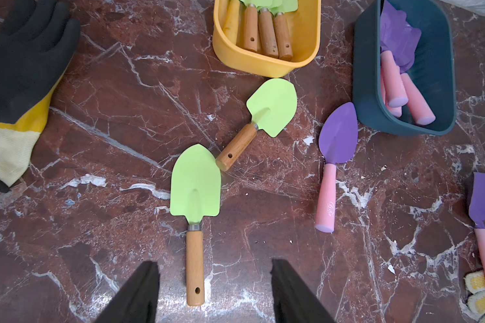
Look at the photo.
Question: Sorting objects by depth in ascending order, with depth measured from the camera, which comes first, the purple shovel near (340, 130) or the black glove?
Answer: The black glove

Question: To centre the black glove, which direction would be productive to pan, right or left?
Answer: Left

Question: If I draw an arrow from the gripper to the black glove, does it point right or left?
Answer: Left

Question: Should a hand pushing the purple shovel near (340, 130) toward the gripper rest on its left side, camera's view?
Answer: No

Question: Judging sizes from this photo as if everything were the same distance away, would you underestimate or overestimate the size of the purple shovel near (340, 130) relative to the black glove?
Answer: Underestimate

